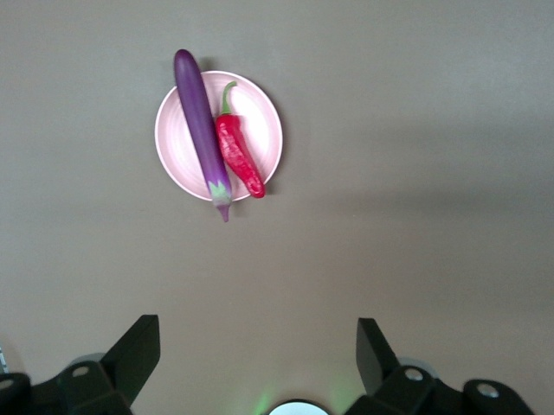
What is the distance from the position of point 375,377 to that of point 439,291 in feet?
1.72

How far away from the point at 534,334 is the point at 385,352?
0.64 m

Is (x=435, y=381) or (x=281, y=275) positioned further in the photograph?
(x=281, y=275)

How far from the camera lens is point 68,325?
26.62 inches

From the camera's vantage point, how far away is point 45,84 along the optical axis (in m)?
0.53

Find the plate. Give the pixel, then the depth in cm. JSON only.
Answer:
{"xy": [264, 121], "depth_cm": 51.1}

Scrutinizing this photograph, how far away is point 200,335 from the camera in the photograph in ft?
2.14

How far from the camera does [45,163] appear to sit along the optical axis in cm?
57.5

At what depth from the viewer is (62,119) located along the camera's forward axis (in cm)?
54.9

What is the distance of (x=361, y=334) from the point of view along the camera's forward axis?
5.58 inches

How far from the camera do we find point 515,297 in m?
0.57

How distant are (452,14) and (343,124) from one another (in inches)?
8.02

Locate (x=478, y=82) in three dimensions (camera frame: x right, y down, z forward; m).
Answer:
(0.284, -0.184, 0.475)

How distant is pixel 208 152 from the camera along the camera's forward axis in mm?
486

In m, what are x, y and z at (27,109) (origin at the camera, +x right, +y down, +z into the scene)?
(-0.417, -0.168, 0.549)

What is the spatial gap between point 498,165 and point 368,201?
0.658 feet

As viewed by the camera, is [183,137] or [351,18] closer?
[351,18]

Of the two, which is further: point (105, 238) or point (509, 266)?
point (105, 238)
